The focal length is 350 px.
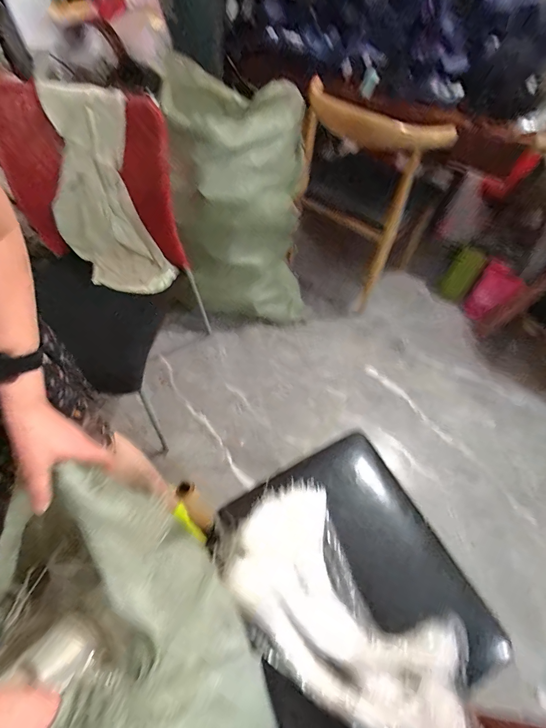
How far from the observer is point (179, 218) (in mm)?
1143

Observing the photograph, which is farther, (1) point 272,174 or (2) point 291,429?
(2) point 291,429

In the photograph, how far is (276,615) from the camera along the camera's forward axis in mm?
604

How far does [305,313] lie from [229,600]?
121.0 centimetres

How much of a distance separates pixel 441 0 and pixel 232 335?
1367 mm

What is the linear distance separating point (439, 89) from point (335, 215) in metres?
0.63

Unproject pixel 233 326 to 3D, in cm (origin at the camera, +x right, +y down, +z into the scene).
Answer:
(-17.7, -17.0, 158.5)

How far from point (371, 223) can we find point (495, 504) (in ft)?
3.57

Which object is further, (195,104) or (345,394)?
(345,394)

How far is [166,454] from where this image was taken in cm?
130.0

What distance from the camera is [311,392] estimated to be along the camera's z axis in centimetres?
142.5

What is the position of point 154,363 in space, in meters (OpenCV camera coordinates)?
(-0.491, -0.003, 1.454)

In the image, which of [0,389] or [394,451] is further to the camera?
[394,451]

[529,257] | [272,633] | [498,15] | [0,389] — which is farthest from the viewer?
[529,257]

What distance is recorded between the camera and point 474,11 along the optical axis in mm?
1077

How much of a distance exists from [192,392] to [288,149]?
926 mm

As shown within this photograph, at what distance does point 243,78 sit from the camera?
1.56 m

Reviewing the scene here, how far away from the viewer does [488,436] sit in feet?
4.41

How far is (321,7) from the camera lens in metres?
1.49

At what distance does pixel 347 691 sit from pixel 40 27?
3089 mm

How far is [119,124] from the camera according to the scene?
0.85 metres

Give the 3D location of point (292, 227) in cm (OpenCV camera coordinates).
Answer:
(7.9, -55.8, 143.6)

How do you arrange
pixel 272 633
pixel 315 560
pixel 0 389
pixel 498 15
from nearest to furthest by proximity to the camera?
pixel 0 389, pixel 272 633, pixel 315 560, pixel 498 15
